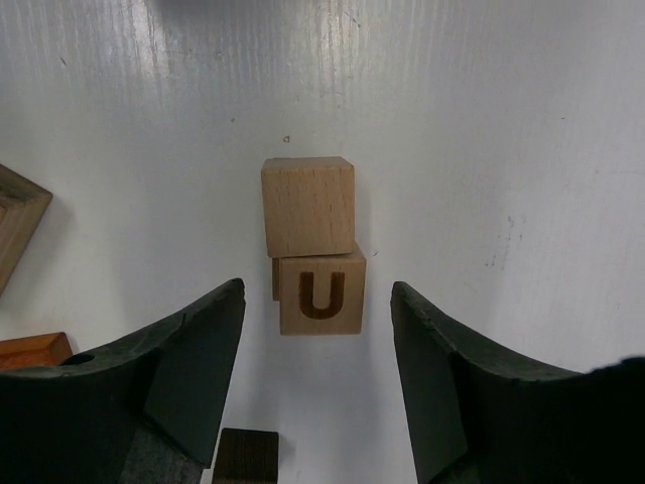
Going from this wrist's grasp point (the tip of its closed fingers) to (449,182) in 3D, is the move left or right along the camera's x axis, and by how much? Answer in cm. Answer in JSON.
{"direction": "right", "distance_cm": 5.9}

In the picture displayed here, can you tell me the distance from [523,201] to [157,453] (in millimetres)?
173

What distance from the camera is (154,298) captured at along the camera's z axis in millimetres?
178

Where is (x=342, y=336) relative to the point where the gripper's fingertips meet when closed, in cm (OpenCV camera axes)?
(1.1, 2.9, 4.6)

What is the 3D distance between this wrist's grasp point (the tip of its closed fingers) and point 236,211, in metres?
0.05

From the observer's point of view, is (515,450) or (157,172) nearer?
(515,450)

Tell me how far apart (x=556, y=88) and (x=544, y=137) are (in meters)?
0.02

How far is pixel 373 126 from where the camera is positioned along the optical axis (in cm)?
16.5

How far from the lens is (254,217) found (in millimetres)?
172

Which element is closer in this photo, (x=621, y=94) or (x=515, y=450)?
(x=515, y=450)

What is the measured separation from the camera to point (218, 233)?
0.565 ft

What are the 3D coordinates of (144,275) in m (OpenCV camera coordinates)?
(-0.082, 0.016, 0.174)

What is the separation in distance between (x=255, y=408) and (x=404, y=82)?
0.560 ft

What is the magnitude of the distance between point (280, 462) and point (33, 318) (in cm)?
14.2

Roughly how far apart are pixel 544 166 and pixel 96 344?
222 millimetres

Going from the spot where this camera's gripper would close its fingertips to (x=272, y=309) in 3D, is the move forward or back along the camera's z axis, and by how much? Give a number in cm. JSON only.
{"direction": "forward", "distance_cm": 3.7}

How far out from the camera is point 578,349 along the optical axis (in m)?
0.21

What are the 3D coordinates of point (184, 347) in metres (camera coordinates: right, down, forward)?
(-0.034, 0.025, 0.092)

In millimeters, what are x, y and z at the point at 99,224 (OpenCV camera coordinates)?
(-98, -7, 166)

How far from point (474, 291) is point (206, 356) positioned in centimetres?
13.6

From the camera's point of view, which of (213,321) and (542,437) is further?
(213,321)

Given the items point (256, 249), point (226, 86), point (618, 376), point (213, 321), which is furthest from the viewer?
point (256, 249)

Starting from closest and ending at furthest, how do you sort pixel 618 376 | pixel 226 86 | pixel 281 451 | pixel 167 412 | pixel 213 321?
pixel 618 376, pixel 167 412, pixel 213 321, pixel 226 86, pixel 281 451

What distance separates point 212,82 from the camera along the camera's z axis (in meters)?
0.15

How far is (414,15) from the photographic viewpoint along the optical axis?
154mm

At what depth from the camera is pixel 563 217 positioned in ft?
0.62

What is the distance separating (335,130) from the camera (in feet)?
0.54
